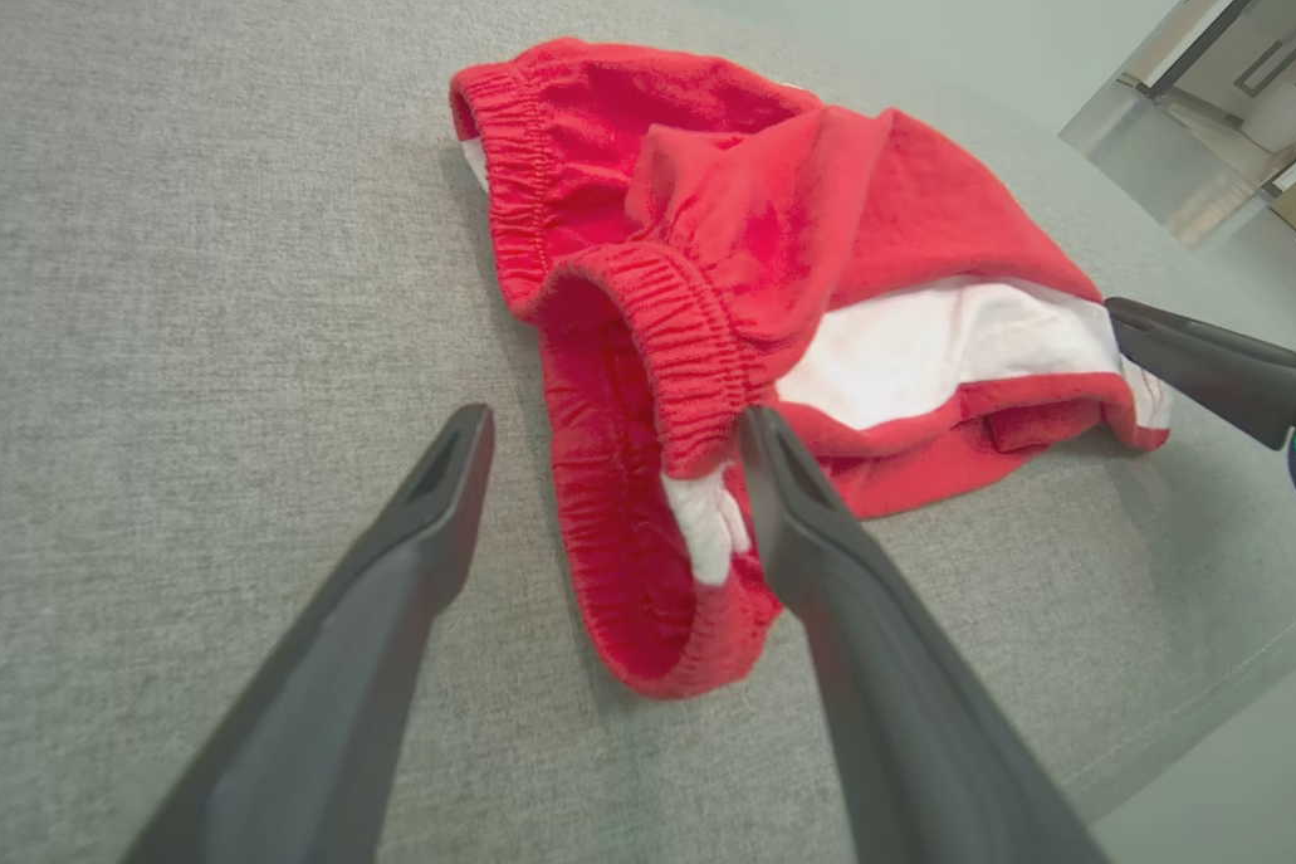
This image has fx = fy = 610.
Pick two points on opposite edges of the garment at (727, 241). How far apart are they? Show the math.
Real size ≈ 15.3 cm
Opposite edges: (619, 46), (878, 514)
Size in pixels = √((878 - 619)² + (514 - 46)²) = 535 px
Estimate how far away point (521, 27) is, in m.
0.26
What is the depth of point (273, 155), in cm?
16.5
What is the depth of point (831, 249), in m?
0.13
